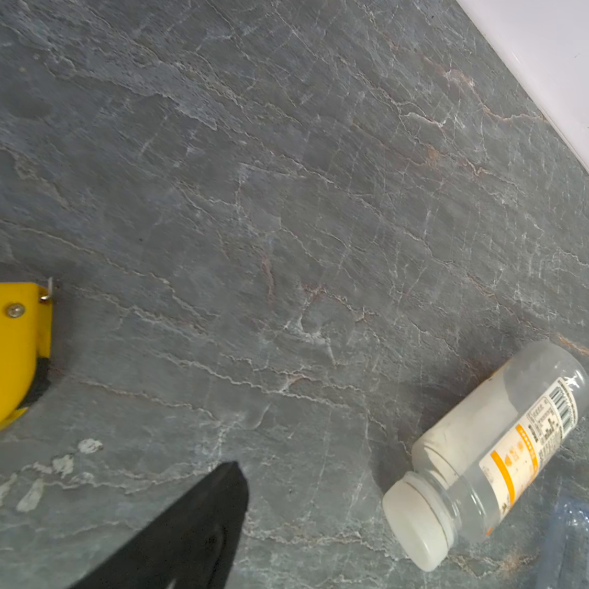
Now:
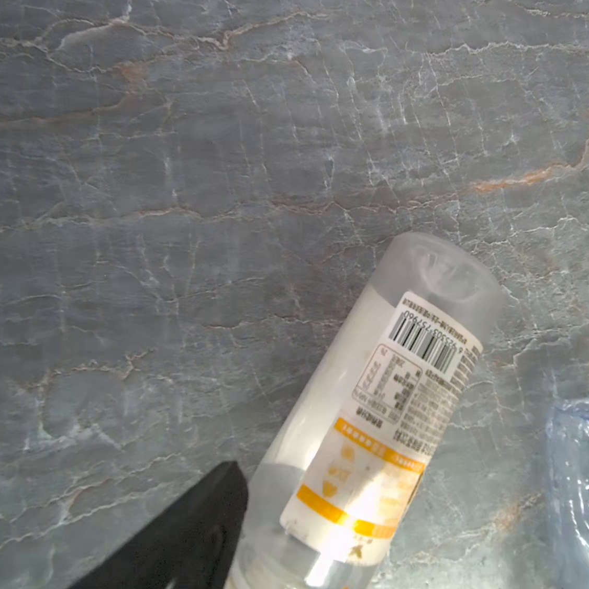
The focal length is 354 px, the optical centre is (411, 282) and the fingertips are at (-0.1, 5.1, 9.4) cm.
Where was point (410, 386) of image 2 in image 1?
[552, 429]
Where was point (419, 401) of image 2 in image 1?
[552, 440]
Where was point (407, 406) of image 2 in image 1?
[548, 439]
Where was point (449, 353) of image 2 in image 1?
[569, 423]
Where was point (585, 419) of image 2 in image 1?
[573, 519]
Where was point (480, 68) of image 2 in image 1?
[579, 273]
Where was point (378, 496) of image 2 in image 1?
[523, 482]
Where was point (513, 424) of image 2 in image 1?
[533, 499]
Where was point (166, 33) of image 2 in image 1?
[455, 146]
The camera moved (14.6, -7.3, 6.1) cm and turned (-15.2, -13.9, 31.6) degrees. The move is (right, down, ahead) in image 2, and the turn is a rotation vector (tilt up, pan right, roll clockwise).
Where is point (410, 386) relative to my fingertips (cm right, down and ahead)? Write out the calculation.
Match in image 1: (552, 429)
Lens distortion: small
With the camera's turn undone = (552, 429) rotated by (15.2, 13.9, -31.6) degrees = (691, 218)
Shift in x = 691 − 410 = 281 px
Pixels from centre = 691 − 411 = 280 px
Depth = (focal length × move right − pixels from centre × move ahead) / shift = (354 × 14.6 − 280 × 6.1) / 281 = (5168.4 − 1708) / 281 = 3460.4 / 281 = 12.3 cm
Right of the camera ≈ 0.0 cm
Down from the camera ≈ 3.4 cm
Offset = (right, down, depth) − fingertips = (0.0, 3.4, 12.3) − (-0.1, 5.1, 9.4) = (0.1, -1.7, 2.9) cm
Between the fingers? no
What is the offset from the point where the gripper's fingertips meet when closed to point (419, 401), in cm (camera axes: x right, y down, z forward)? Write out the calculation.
Match in image 1: (552, 440)
Lens distortion: small
With the camera's turn undone = (552, 440) rotated by (15.2, 13.9, -31.6) degrees = (696, 228)
Shift in x = 696 − 419 = 277 px
Pixels from centre = 696 − 411 = 285 px
Depth = (focal length × move right − pixels from centre × move ahead) / shift = (354 × 14.6 − 285 × 6.1) / 277 = (5168.4 − 1738.5) / 277 = 3429.9 / 277 = 12.4 cm
Right of the camera ≈ 0.3 cm
Down from the camera ≈ 3.9 cm
Offset = (right, down, depth) − fingertips = (0.3, 3.9, 12.4) − (-0.1, 5.1, 9.4) = (0.4, -1.2, 3.0) cm
Between the fingers? no
